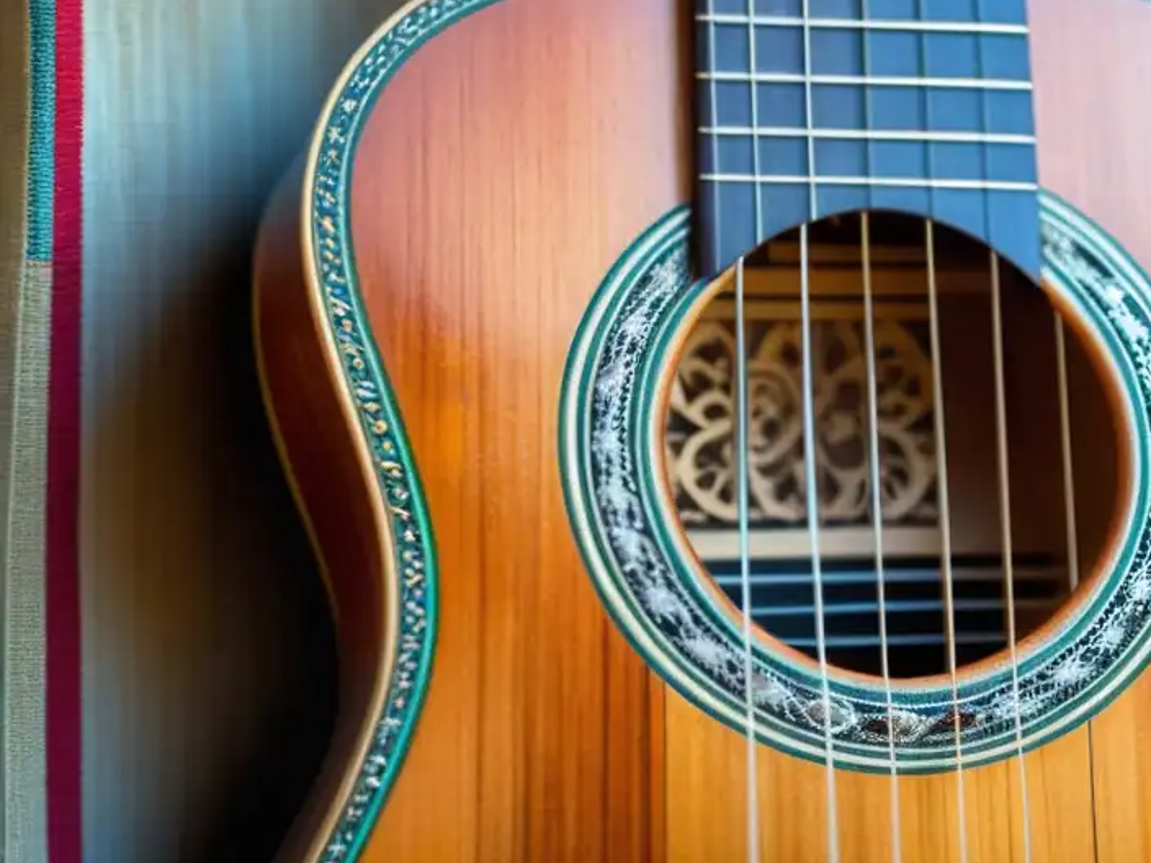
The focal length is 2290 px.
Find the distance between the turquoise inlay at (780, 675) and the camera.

The depth is 39.8cm.

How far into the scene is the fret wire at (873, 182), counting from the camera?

That's 41.8cm.

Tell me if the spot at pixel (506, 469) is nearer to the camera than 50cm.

Yes.

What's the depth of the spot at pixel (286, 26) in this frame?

Its depth is about 47.6cm.

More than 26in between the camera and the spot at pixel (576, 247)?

No.

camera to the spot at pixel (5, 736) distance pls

About 41.7cm.

